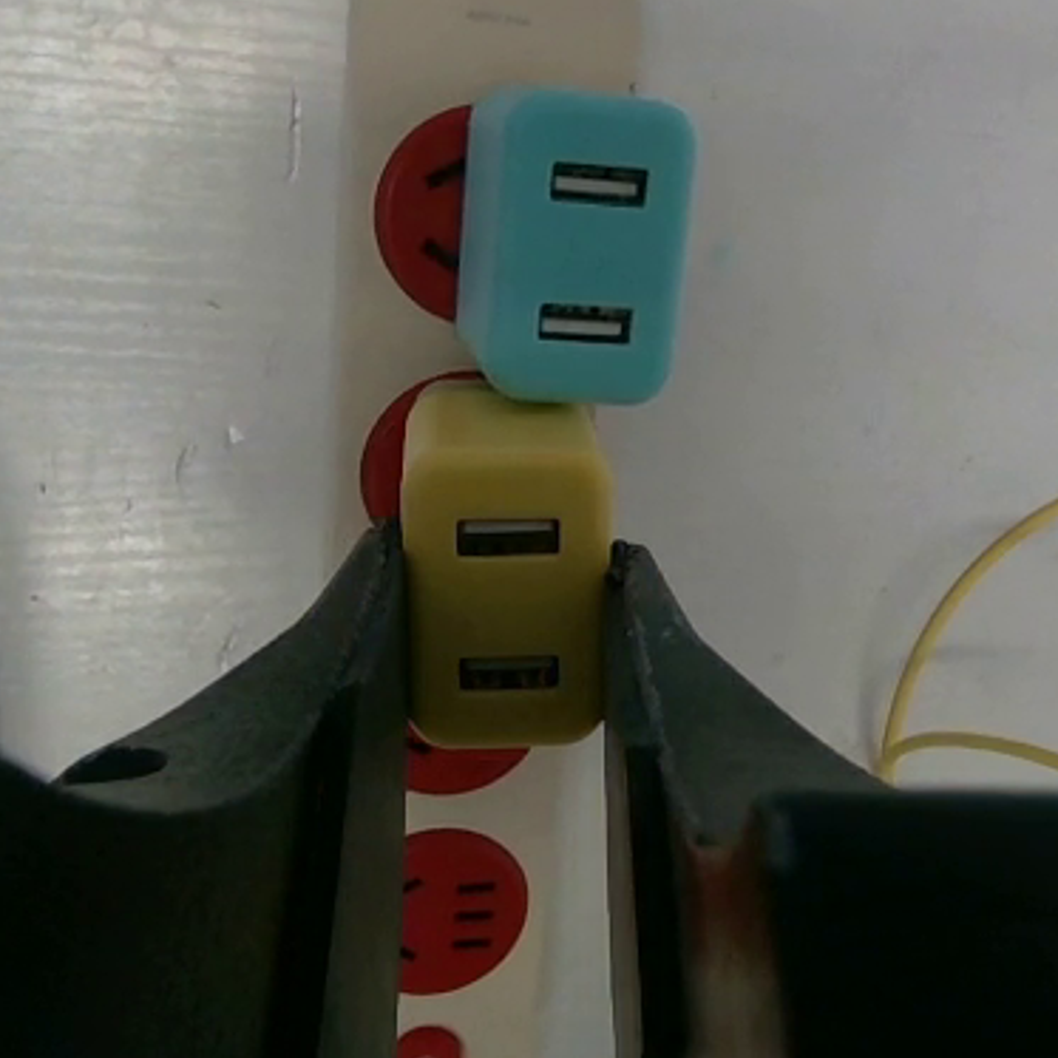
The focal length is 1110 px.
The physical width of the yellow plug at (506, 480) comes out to 0.9 inches.
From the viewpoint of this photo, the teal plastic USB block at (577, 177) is 5.4 inches away.
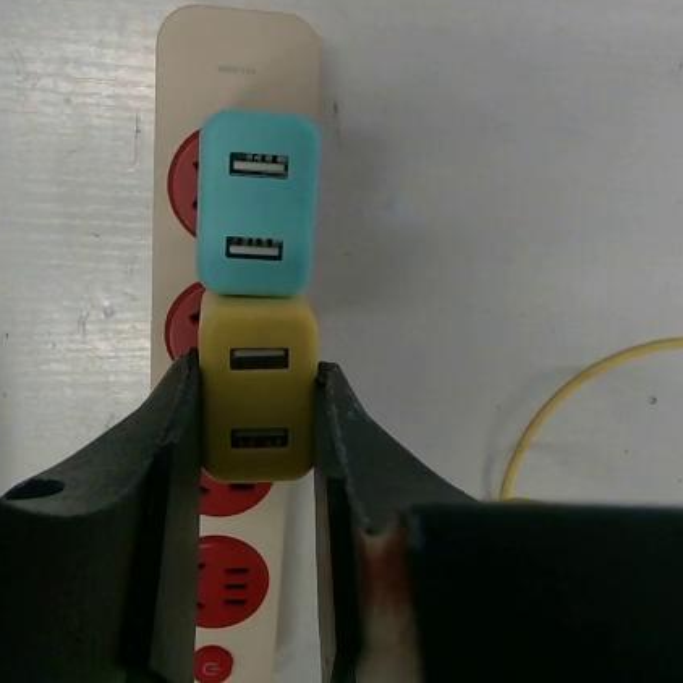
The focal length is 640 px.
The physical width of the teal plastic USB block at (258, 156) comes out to 1.0 inches.
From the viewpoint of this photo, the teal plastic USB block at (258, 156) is 5.4 inches away.
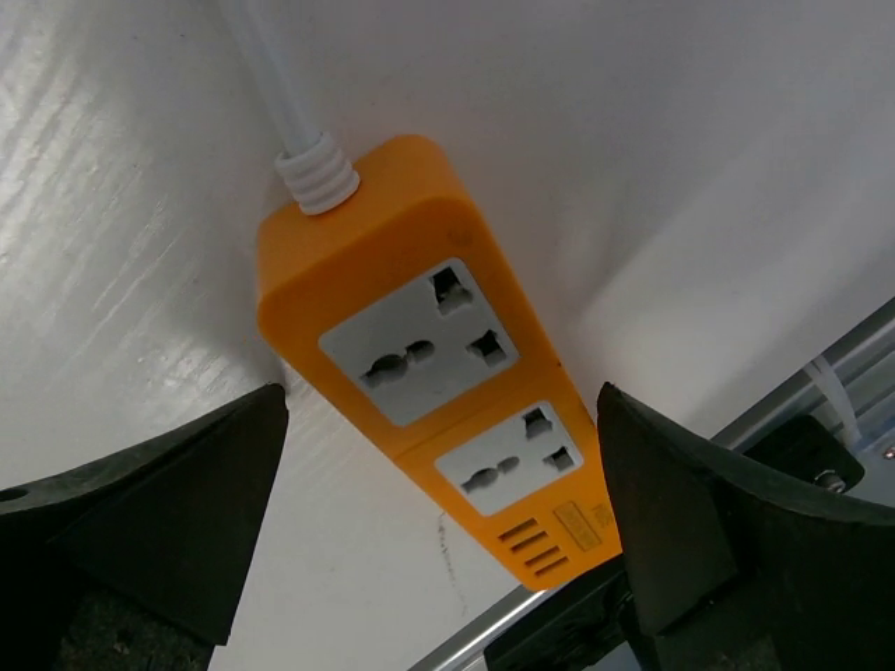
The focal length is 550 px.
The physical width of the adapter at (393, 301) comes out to 1.9 inches.
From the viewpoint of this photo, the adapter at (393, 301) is 4.2 inches away.
